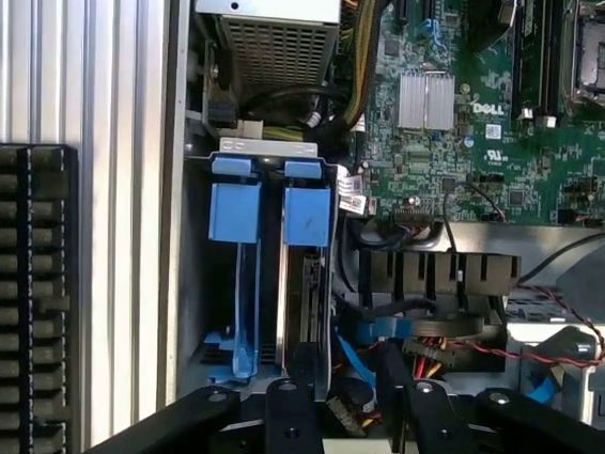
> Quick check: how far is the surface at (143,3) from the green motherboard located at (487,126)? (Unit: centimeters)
29.9 cm
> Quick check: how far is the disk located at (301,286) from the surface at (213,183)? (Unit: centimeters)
6.5 cm
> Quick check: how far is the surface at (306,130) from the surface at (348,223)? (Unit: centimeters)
9.8 cm
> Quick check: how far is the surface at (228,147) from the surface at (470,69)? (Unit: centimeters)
24.1 cm
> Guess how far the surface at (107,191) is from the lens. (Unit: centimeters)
34.8 cm
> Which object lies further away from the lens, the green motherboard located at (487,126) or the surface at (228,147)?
the green motherboard located at (487,126)
